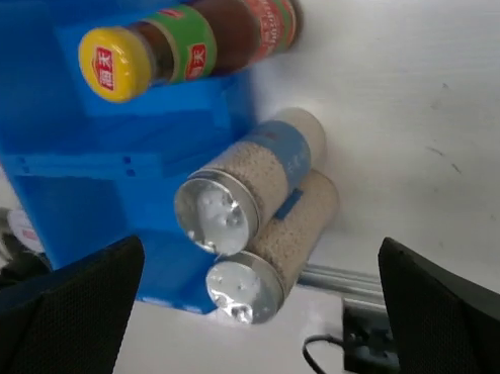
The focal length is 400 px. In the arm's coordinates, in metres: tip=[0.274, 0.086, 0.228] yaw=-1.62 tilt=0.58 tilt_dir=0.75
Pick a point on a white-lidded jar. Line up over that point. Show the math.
White-lidded jar: pixel (230, 198)
Going straight down, the gripper lands at: (383, 108)
Gap right in the picture ≈ -0.058 m
Gap up in the picture ≈ -0.027 m
Picture right, in the arm's axes = (cos(yaw), sin(yaw)) = (cos(-1.62), sin(-1.62)) = (-0.049, -0.999)
Picture up, in the arm's axes = (-sin(yaw), cos(yaw)) = (0.999, -0.049)
Move = gap right * picture right + gap up * picture up = -0.058 * (-0.049, -0.999) + (-0.027) * (0.999, -0.049) = (-0.024, 0.059) m
Target = tip + move = (0.274, 0.086) + (-0.024, 0.059) = (0.250, 0.145) m
Length of the move = sqrt((-0.024)^2 + 0.059^2) = 0.064 m
Lined up already (within 0.02 m)? 0.064 >= 0.02, so no
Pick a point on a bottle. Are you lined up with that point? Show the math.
Bottle: pixel (221, 31)
Going straight down, the gripper lands at: (383, 108)
Gap right in the picture ≈ -0.076 m
Gap up in the picture ≈ 0.064 m
Picture right, in the arm's axes = (cos(yaw), sin(yaw)) = (cos(-1.62), sin(-1.62)) = (-0.049, -0.999)
Picture up, in the arm's axes = (-sin(yaw), cos(yaw)) = (0.999, -0.049)
Move = gap right * picture right + gap up * picture up = -0.076 * (-0.049, -0.999) + 0.064 * (0.999, -0.049) = (0.068, 0.073) m
Target = tip + move = (0.274, 0.086) + (0.068, 0.073) = (0.342, 0.159) m
Length of the move = sqrt(0.068^2 + 0.073^2) = 0.100 m
Lined up (within 0.02 m)? 0.100 >= 0.02, so no
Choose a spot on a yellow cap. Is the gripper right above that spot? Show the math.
Yellow cap: pixel (112, 57)
Going straight down, the gripper lands at: (383, 108)
Gap right in the picture ≈ -0.088 m
Gap up in the picture ≈ 0.059 m
Picture right, in the arm's axes = (cos(yaw), sin(yaw)) = (cos(-1.62), sin(-1.62)) = (-0.049, -0.999)
Picture up, in the arm's axes = (-sin(yaw), cos(yaw)) = (0.999, -0.049)
Move = gap right * picture right + gap up * picture up = -0.088 * (-0.049, -0.999) + 0.059 * (0.999, -0.049) = (0.063, 0.085) m
Target = tip + move = (0.274, 0.086) + (0.063, 0.085) = (0.337, 0.171) m
Length of the move = sqrt(0.063^2 + 0.085^2) = 0.106 m
Lined up (within 0.02 m)? 0.106 >= 0.02, so no
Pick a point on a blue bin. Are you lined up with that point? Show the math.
Blue bin: pixel (95, 166)
Going straight down, the gripper lands at: (383, 108)
Gap right in the picture ≈ -0.210 m
Gap up in the picture ≈ -0.046 m
Picture right, in the arm's axes = (cos(yaw), sin(yaw)) = (cos(-1.62), sin(-1.62)) = (-0.049, -0.999)
Picture up, in the arm's axes = (-sin(yaw), cos(yaw)) = (0.999, -0.049)
Move = gap right * picture right + gap up * picture up = -0.210 * (-0.049, -0.999) + (-0.046) * (0.999, -0.049) = (-0.036, 0.212) m
Target = tip + move = (0.274, 0.086) + (-0.036, 0.212) = (0.238, 0.298) m
Length of the move = sqrt((-0.036)^2 + 0.212^2) = 0.215 m
Lined up (within 0.02 m)? 0.215 >= 0.02, so no
